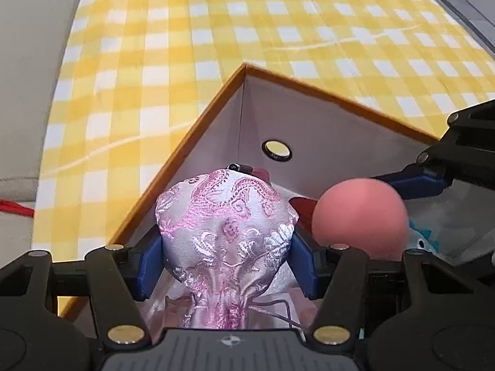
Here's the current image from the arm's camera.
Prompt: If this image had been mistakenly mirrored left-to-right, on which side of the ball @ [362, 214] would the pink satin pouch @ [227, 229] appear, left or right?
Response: Right.

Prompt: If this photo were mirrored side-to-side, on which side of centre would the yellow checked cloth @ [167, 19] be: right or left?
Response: Right.

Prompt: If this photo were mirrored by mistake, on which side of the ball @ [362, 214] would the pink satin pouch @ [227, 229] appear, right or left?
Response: Right.

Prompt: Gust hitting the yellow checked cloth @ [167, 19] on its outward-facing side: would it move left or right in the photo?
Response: Right.

